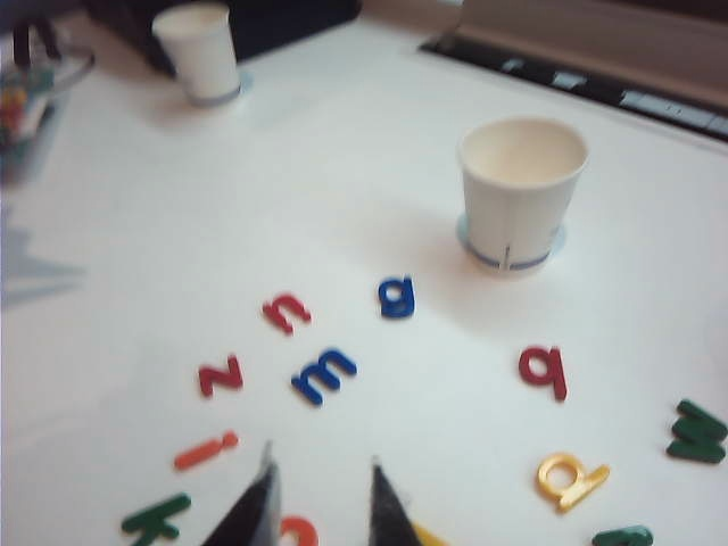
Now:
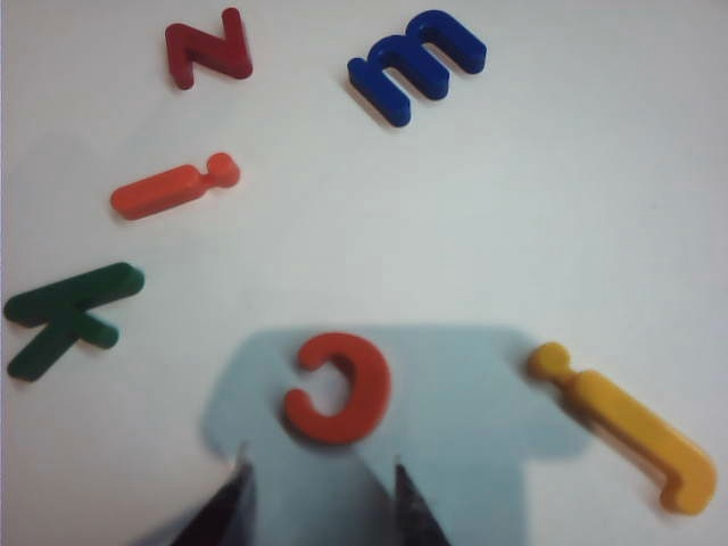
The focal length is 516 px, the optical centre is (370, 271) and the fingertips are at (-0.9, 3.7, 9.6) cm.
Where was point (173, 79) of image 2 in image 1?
[202, 393]
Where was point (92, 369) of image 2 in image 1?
out of view
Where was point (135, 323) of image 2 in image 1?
[188, 524]
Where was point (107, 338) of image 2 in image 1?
[173, 534]
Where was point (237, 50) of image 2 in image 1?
[236, 377]
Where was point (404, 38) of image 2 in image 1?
[317, 362]
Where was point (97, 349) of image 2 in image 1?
[167, 540]
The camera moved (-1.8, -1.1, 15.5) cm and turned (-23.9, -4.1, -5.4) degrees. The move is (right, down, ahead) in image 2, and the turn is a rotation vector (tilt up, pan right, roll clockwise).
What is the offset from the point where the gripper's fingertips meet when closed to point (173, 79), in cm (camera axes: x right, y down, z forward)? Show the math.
Match in image 1: (202, 393)
Lens distortion: small
Corrected for the turn = (202, 393) rotated by (23.9, 4.1, 5.4) degrees = (243, 160)
Parallax in y = 160 - 79 = 81 px
Pixels from centre = 160 - 271 = -111 px
Depth = (focal length * move down - pixels from centre * move ahead) / parallax = (516 * (-1.1) - (-111) * 15.5) / 81 = (-567.6 - (-1720.5)) / 81 = 1152.9 / 81 = 14.2 cm
Right of the camera = (x - centre x) * depth / focal length = (173 - 370) * 14.2 / 516 = -5.4 cm
Down from the camera = (y - centre y) * depth / focal length = (79 - 271) * 14.2 / 516 = -5.3 cm
From the fingertips = (right, down, depth) - fingertips = (-5.4, -5.3, 14.2) - (-0.9, 3.7, 9.6) = (-4.5, -9.0, 4.6) cm
Between the fingers? no
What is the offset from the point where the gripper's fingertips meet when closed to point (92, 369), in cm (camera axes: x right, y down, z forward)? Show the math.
Match in image 1: out of view, so can't triangulate
Estimated depth: about 12.1 cm
Right of the camera = (x - centre x) * depth / focal length = (92 - 370) * 12.1 / 516 = -6.5 cm
Down from the camera = (y - centre y) * depth / focal length = (369 - 271) * 12.1 / 516 = 2.3 cm
From the fingertips = (right, down, depth) - fingertips = (-6.5, 2.3, 12.1) - (-0.9, 3.7, 9.6) = (-5.6, -1.4, 2.5) cm
Between the fingers? no
